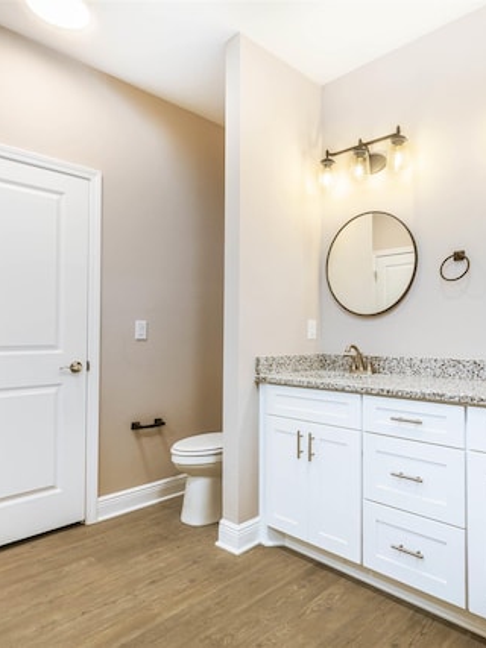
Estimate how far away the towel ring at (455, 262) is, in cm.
221.3
